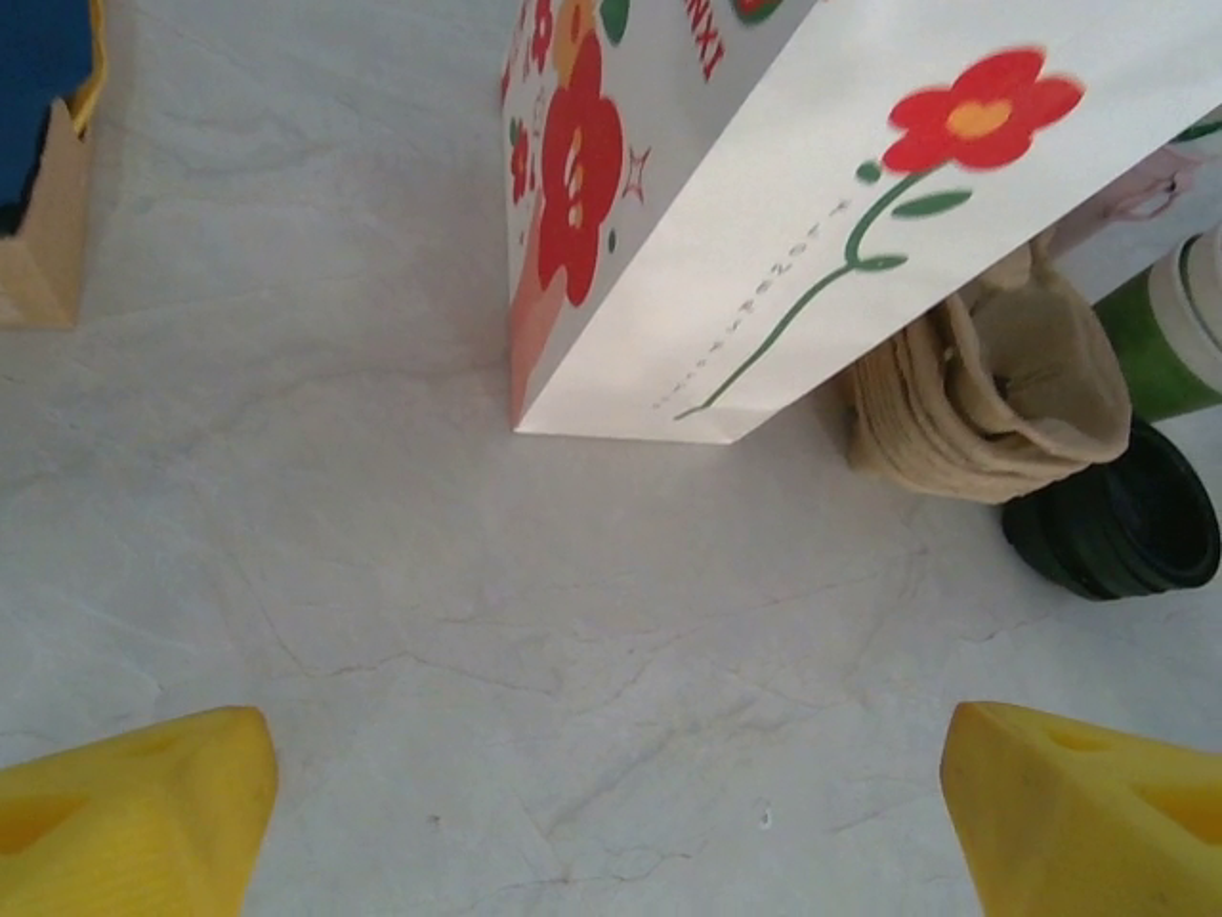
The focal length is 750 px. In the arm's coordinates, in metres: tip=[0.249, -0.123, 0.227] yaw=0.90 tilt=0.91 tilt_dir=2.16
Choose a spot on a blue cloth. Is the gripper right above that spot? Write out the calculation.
Blue cloth: pixel (44, 33)
Spot straight below the gripper: (399, 767)
Error right in the image ≈ -0.156 m
Error up in the image ≈ 0.248 m
Image right, in the arm's axes = (cos(yaw), sin(yaw)) = (cos(0.90), sin(0.90)) = (0.622, 0.783)
Image up, in the arm's axes = (-sin(yaw), cos(yaw)) = (-0.783, 0.622)
Move = error right * image right + error up * image up = -0.156 * (0.622, 0.783) + 0.248 * (-0.783, 0.622) = (-0.291, 0.032) m
Goal = tip + move = (0.249, -0.123) + (-0.291, 0.032) = (-0.042, -0.091) m
Length of the move = sqrt((-0.291)^2 + 0.032^2) = 0.293 m
Lined up (within 0.02 m)? 0.293 >= 0.02, so no
